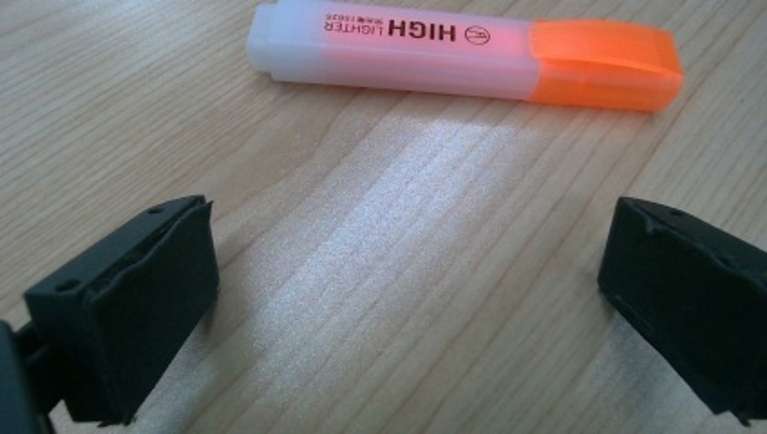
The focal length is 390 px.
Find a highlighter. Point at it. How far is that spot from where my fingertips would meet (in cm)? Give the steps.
Where the fingertips would meet: pixel (419, 239), depth ≈ 11.2 cm
Highlighter: pixel (599, 64), depth ≈ 10.3 cm
Forward = object depth − fingertip depth = 10.3 − 11.2 = -0.9 cm
Right of the fingertips ≈ 4.7 cm
Down from the fingertips ≈ -4.7 cm
Straight-line distance = √(forward² + right² + down²) = √((-0.9)² + 4.7² + (-4.7)²) = 6.7 cm
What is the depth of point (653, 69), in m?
0.10
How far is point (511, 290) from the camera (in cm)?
9.4
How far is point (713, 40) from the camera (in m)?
0.13
